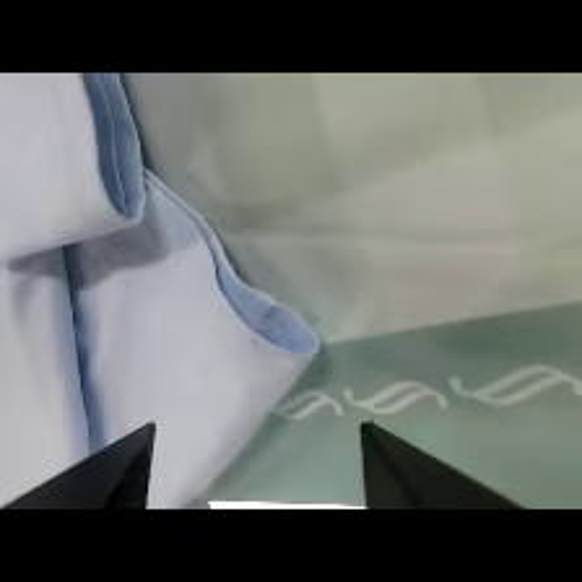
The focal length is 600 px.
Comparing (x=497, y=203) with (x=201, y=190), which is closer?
(x=497, y=203)

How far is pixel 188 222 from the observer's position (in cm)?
21.1

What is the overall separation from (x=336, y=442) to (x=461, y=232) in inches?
3.49

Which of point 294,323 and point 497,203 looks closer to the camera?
point 497,203

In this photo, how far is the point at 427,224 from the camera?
0.531ft

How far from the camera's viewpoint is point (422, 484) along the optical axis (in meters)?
0.147

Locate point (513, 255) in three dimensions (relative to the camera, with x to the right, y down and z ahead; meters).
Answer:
(0.066, -0.017, 0.152)

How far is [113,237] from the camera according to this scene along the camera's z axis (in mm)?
239

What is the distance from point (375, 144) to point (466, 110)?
0.025m

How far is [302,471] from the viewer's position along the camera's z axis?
0.743ft

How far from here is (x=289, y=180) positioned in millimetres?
182

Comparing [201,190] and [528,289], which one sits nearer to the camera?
[528,289]

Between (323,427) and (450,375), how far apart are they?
0.054 metres

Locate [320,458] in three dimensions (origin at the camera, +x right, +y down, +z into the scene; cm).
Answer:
(2.5, 4.9, 21.8)

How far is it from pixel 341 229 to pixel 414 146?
32 millimetres

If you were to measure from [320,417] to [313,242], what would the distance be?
2.49 inches

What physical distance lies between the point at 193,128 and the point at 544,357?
4.96 inches

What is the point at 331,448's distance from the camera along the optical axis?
0.698 ft

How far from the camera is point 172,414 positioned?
25.7 cm

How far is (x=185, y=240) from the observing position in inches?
8.46

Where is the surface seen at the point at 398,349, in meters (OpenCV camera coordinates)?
(0.044, 0.008, 0.181)
